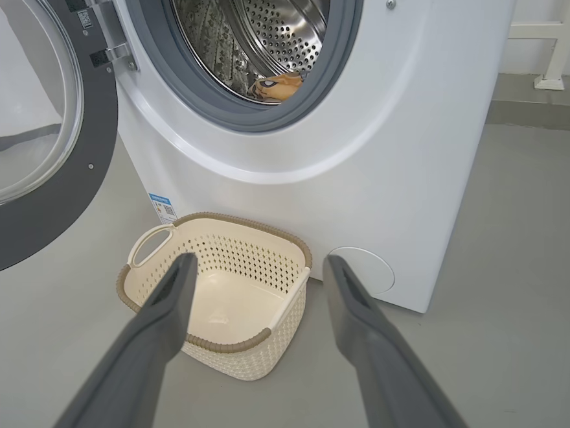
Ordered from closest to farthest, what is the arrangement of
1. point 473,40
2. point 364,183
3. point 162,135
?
point 473,40 < point 364,183 < point 162,135

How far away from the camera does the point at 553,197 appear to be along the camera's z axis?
70.6cm

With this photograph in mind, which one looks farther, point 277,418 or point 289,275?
point 289,275

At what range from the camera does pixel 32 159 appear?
0.389m

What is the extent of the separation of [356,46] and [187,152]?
0.309 metres

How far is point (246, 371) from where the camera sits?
41.2 cm

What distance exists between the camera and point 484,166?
81.7 centimetres

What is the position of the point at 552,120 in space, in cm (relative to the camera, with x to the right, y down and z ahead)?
(69.3, -24.4, 87.5)

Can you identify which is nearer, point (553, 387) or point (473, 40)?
point (473, 40)

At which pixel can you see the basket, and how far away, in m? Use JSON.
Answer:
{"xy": [250, 224], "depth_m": 0.531}

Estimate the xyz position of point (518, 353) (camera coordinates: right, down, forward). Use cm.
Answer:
(31.7, 18.9, 45.9)

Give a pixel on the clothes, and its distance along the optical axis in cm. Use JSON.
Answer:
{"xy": [280, 85], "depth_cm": 50.4}

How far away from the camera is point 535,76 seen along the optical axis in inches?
36.20

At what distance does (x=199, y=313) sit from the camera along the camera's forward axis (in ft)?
1.825

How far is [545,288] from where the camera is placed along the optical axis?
1.764ft

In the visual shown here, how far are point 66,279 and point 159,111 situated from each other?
44.5 centimetres

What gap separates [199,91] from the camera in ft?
1.521

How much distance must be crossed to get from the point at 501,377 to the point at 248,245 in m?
0.397

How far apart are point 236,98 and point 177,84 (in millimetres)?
91
